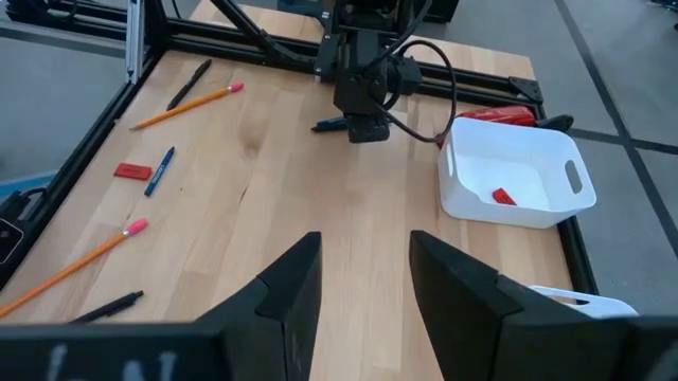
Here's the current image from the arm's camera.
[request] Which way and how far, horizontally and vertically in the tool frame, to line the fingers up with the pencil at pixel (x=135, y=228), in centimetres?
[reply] left 28.0 cm / down 15.0 cm
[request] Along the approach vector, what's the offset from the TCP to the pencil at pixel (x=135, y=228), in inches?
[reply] 12.1 in
